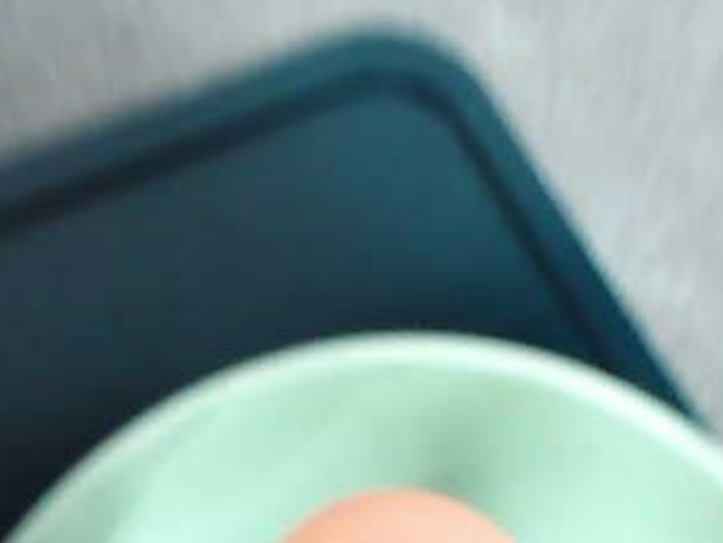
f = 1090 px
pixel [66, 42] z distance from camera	0.25 m
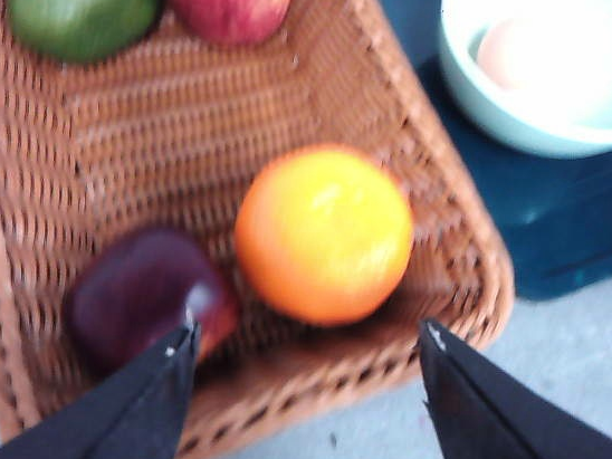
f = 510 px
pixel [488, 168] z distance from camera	0.30 m
